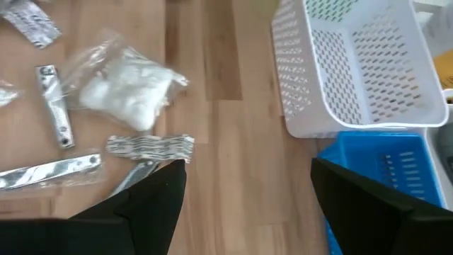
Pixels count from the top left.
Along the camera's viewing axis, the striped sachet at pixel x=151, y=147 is 21.7cm out.
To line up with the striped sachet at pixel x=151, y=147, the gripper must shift left.
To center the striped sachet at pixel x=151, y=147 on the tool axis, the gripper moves 8.6cm left and 3.8cm down.
